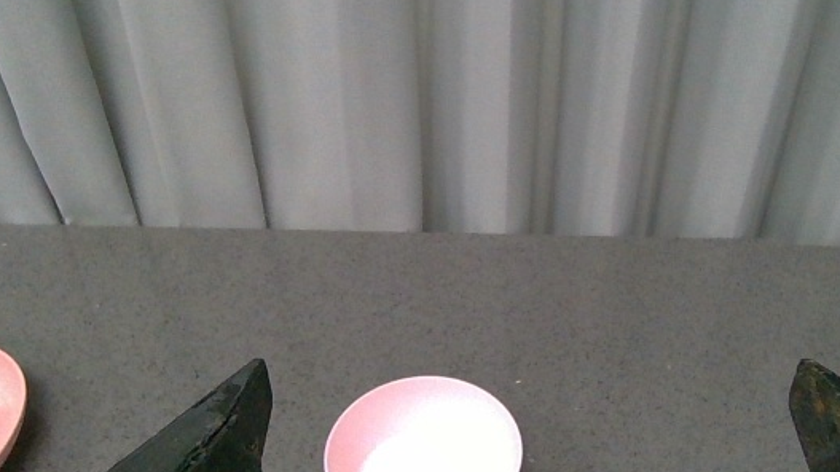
the bowl seen at (423, 468) depth along approach from the jaw tips - 0.216 metres
pre-approach end effector alignment for the bowl seen at (423, 468) - 0.038 metres left, then 0.284 metres down
